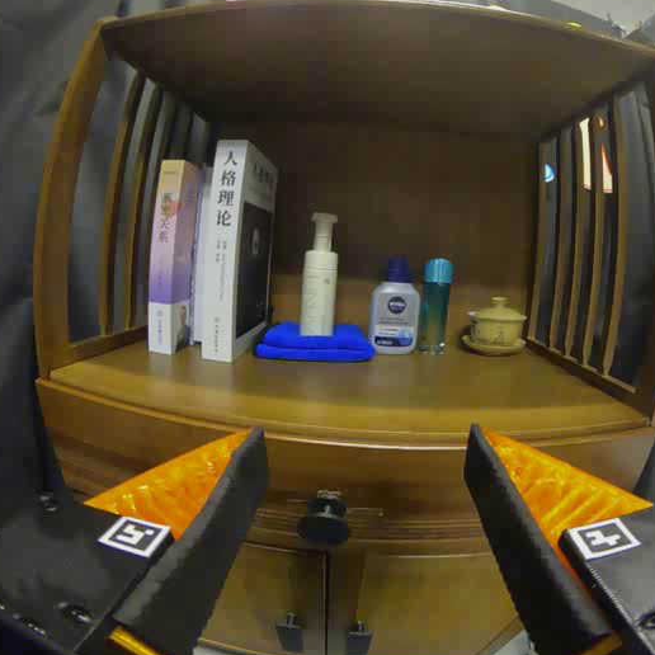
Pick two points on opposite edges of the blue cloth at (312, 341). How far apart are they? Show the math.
True span ≈ 12.6 cm
Opposite edges: (263, 339), (371, 344)
Apparent span = √((371 − 263)² + (344 − 339)²) = 108 px
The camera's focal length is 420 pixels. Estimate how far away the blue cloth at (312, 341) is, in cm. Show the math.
Distance = focal length × true span / apparent span = 420 × 12.6 / 108 = 49.0 cm
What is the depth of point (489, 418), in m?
0.32
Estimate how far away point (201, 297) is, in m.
0.43
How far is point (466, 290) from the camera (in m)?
0.65
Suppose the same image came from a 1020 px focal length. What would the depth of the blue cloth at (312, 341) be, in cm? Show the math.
Distance = focal length × true span / apparent span = 1020 × 12.6 / 108 = 119.0 cm
